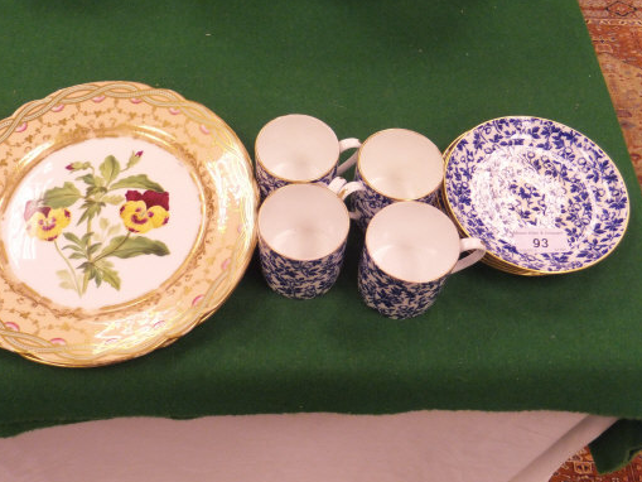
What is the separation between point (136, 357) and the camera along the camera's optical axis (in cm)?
50

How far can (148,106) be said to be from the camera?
60 centimetres

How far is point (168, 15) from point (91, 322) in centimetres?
45

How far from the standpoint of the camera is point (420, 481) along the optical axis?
0.78 metres

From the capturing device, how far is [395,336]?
0.54 meters

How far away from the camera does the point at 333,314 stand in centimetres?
55

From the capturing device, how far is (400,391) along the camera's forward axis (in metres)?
0.54

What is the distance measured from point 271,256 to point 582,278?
13.0 inches

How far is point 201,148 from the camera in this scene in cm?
58

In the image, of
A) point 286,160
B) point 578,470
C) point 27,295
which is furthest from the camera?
point 578,470

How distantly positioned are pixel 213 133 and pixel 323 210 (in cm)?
15

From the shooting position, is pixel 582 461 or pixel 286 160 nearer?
pixel 286 160

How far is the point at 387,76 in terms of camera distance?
0.71 metres

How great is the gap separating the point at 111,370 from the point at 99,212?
16 centimetres

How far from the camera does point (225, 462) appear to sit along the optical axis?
2.50 ft

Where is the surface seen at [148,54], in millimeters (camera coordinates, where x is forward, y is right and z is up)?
(702, -226, 244)

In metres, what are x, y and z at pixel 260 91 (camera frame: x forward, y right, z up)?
(0.68, -0.08, 0.19)

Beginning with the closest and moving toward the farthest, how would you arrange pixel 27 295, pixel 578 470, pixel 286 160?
1. pixel 27 295
2. pixel 286 160
3. pixel 578 470

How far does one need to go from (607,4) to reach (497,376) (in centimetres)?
156

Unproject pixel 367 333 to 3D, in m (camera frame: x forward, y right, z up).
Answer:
(0.54, 0.05, -0.09)

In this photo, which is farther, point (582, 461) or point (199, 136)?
point (582, 461)

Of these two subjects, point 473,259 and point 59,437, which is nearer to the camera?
point 473,259

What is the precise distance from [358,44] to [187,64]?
23 cm
